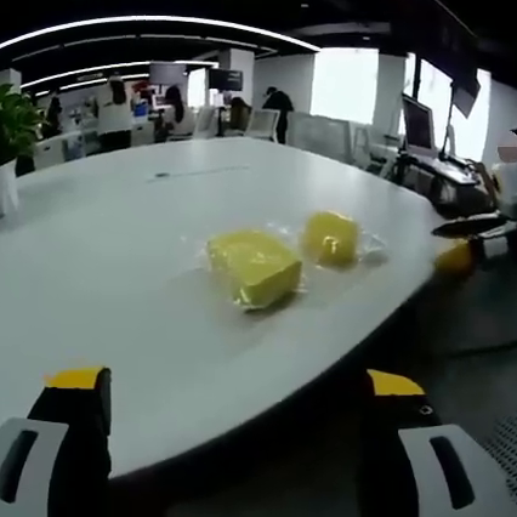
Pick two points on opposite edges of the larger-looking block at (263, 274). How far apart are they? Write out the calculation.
Real span ≈ 9.3 cm
Edge pixels: (233, 231), (281, 299)
Span in the image = √((281 - 233)² + (299 - 231)²) = 83 px
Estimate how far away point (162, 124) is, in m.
2.836
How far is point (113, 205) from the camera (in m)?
0.467
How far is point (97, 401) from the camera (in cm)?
7.1
